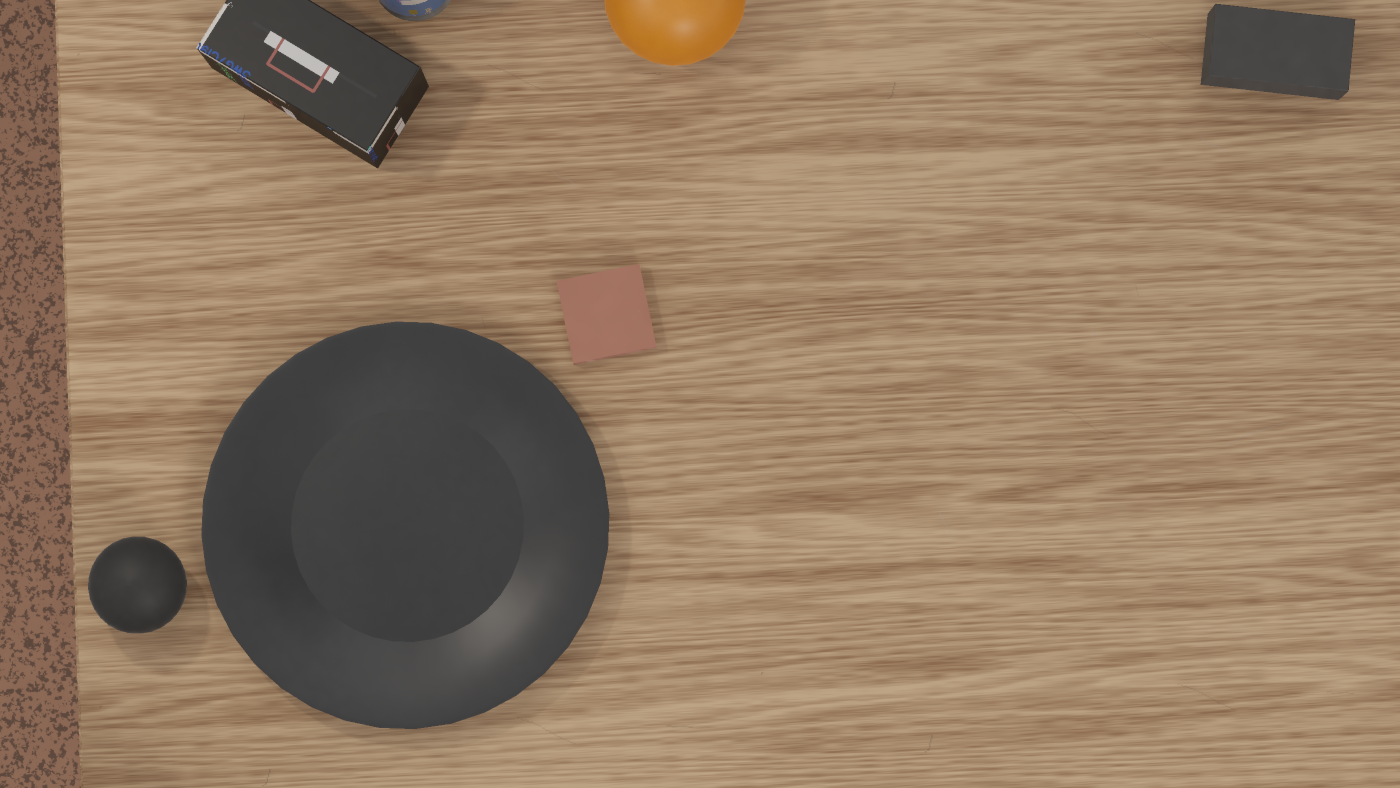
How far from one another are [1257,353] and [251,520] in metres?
0.60

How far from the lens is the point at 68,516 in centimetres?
284.0

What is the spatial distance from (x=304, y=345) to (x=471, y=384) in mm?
104

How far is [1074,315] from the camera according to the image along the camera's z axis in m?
1.92

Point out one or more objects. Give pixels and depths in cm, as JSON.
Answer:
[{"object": "box", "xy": [317, 71], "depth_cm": 186.6}, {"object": "ball", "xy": [137, 585], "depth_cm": 184.6}]

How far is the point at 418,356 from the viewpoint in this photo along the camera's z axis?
1.90 metres

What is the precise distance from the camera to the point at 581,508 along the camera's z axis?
1.89m

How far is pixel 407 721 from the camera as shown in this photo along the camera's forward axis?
1.88m

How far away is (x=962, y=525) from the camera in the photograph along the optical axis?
1907 millimetres

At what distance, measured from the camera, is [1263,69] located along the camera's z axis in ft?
6.24

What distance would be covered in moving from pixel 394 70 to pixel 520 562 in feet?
0.98

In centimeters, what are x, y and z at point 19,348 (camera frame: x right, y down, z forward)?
(-60.4, -4.0, 285.3)

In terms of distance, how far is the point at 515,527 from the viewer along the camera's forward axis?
6.240 ft

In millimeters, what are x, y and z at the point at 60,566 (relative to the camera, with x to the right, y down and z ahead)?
(-564, 152, 2836)

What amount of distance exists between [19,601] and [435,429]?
103.8 cm
